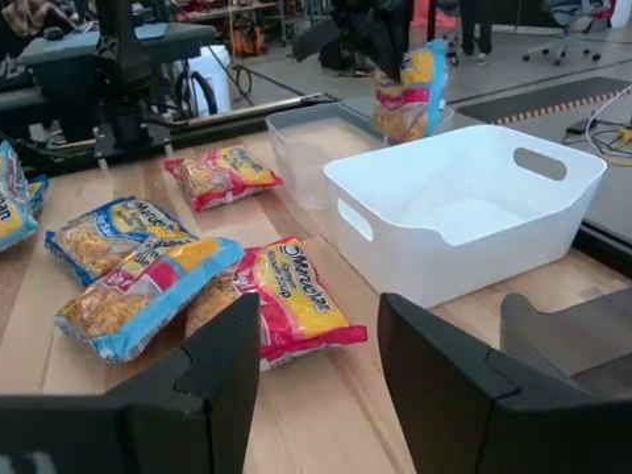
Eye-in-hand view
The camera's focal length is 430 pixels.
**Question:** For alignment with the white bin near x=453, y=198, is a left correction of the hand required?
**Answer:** no

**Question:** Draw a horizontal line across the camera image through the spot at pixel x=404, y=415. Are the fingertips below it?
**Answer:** no

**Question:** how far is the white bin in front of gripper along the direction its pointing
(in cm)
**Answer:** ~35.1 cm

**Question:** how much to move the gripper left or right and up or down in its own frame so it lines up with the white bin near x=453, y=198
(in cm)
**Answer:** right 17.7 cm, then down 6.5 cm

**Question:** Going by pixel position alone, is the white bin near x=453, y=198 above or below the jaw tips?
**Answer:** above

